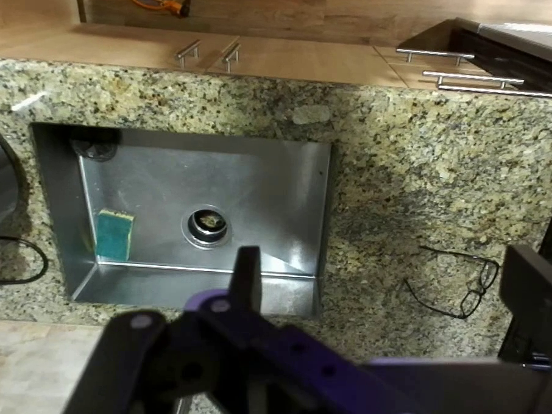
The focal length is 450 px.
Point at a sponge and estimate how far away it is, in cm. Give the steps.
Pixel: (113, 236)
Opposite edges: (95, 235), (131, 236)
Span in pixels = sqrt((131 - 95)**2 + (236 - 235)**2) = 36 px
Actual span ~ 8.0 cm
Depth = focal length * actual span / span in pixels = 450 * 8.0 / 36 = 100.0 cm
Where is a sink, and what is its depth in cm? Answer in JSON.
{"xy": [164, 177], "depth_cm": 94.5}
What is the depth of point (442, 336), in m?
0.93
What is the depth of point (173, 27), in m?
1.46
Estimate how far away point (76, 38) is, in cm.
95.5
